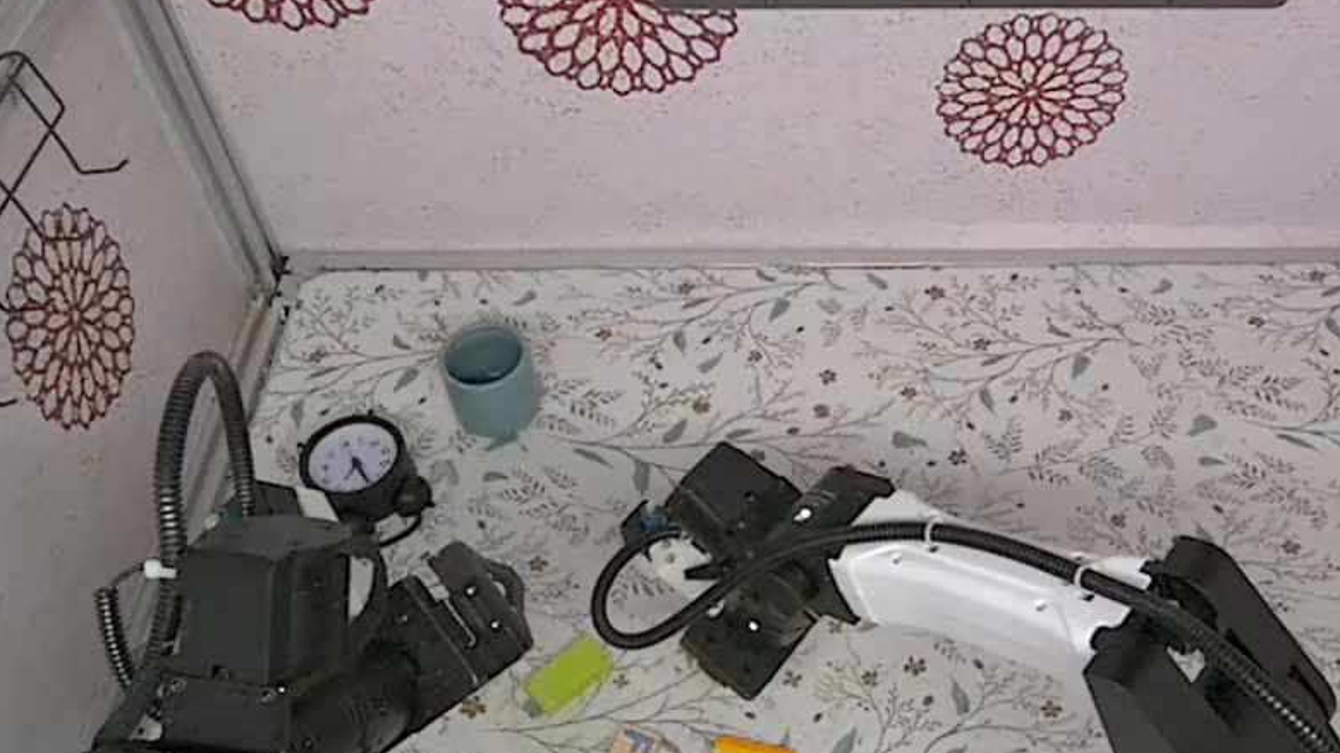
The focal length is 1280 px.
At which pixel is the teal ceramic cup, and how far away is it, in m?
(495, 380), 1.056 m
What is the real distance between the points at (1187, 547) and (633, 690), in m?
0.494
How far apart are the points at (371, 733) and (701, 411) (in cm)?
57.4
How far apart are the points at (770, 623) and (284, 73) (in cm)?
67.6
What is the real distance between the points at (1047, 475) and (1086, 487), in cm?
3.4
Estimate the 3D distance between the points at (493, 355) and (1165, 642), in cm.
65.2
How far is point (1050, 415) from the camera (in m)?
1.129
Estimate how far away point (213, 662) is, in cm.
50.2
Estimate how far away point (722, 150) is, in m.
1.199
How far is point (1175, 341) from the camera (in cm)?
118.1
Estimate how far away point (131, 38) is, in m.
1.045
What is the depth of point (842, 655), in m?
0.972
